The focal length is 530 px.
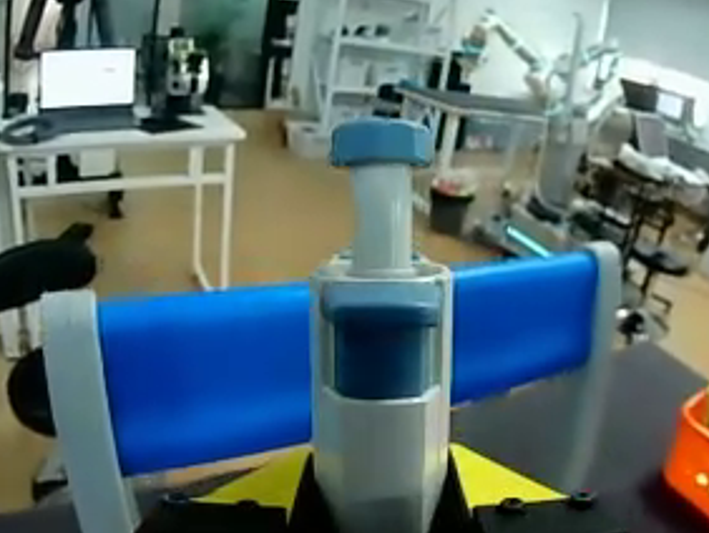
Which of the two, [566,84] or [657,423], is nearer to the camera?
[657,423]

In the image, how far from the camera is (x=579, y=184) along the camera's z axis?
10.356 ft

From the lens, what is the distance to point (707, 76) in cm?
434.5

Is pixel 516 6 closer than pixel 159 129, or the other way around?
pixel 159 129

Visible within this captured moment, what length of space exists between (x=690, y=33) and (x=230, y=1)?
4.95m

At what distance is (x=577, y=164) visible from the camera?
9.195 feet

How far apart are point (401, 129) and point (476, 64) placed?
3.08 m

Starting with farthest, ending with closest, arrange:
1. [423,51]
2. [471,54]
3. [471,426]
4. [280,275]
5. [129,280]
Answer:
[423,51]
[471,54]
[280,275]
[129,280]
[471,426]

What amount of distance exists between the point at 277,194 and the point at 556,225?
67.61 inches

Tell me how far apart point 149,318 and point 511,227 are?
109.54 inches

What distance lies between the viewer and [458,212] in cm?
302.6

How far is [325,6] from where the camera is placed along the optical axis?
4321 mm

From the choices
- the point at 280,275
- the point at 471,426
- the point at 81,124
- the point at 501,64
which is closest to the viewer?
the point at 471,426

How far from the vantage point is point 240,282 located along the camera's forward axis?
2312 millimetres

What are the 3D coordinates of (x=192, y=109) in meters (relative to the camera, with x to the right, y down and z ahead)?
(-0.593, -0.567, 1.823)

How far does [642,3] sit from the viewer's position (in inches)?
192.24

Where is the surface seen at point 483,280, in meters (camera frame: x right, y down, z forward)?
(0.062, 0.007, 0.249)

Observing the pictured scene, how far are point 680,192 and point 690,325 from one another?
0.90m

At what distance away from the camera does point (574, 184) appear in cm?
306.8

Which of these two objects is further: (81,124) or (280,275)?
(280,275)

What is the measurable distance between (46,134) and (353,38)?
10.899ft

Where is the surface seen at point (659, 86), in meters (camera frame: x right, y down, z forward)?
(3.301, -1.940, 4.879)

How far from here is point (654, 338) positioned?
7.485 feet
